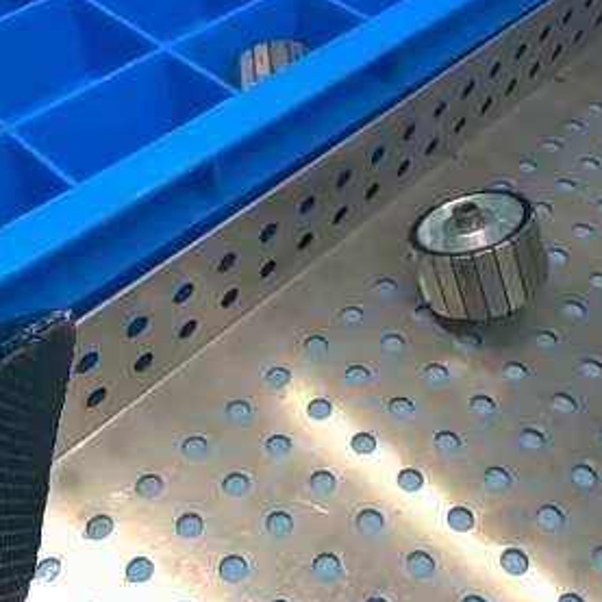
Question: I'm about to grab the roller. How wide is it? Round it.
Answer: 0.04 m

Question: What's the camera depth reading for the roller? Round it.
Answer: 0.23 m

